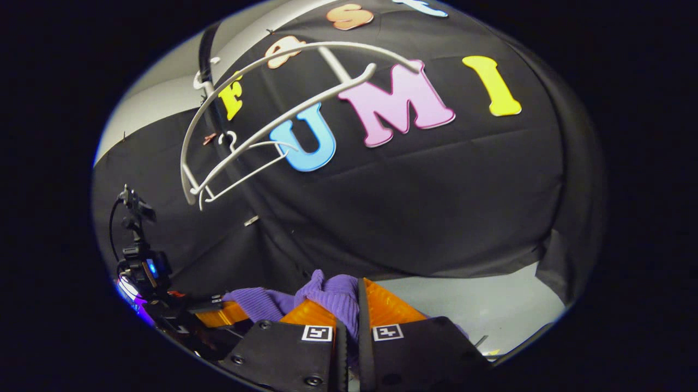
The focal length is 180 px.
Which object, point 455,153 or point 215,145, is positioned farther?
point 215,145

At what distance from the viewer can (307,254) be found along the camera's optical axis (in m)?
1.01

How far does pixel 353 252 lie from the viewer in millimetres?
886

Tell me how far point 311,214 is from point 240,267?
0.62 m

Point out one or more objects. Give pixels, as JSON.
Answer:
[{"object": "purple garment", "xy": [327, 296]}]

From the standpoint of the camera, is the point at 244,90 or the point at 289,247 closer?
the point at 244,90

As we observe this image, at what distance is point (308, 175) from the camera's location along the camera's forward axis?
0.74 m

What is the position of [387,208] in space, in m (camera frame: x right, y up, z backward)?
(0.149, -0.038, -0.684)

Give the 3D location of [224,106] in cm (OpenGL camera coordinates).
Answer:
(-78.0, 66.3, -71.2)

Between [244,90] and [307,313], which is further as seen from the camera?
[244,90]

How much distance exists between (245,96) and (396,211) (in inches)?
39.96

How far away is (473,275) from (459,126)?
0.83 meters

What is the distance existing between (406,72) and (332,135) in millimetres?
388

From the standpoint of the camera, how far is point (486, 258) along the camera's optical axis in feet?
2.05

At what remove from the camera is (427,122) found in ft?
1.56

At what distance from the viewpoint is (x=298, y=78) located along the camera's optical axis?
21.18 inches

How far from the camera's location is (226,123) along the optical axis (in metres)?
0.78

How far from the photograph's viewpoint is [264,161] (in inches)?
33.67
